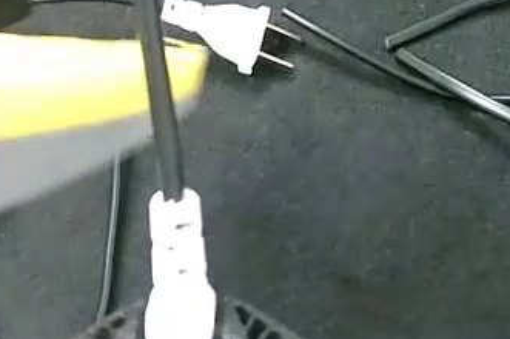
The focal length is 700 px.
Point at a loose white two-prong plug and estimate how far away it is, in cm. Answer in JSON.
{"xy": [236, 30], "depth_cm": 25.3}
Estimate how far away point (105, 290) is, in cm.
23.9
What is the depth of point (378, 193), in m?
0.240
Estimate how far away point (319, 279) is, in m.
0.232
